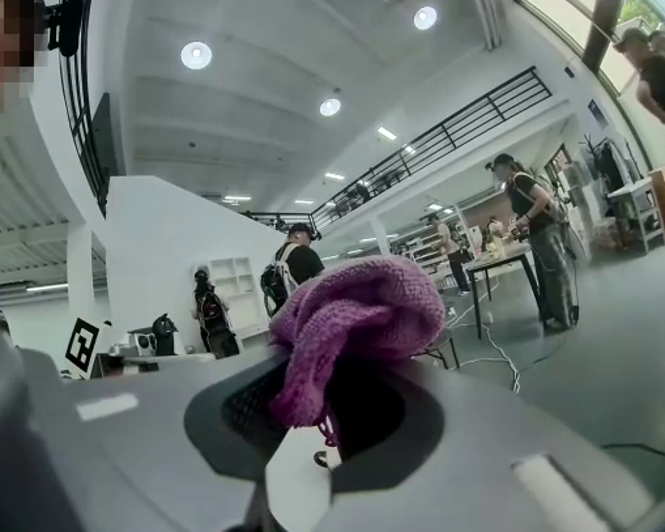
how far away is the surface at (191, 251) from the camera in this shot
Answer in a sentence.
The depth is 2.73 m.
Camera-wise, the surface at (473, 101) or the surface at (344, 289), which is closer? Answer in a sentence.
That's the surface at (344, 289).
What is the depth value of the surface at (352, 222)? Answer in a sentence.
The depth is 5.60 m.
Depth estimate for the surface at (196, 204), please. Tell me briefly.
3.06 m from the camera.
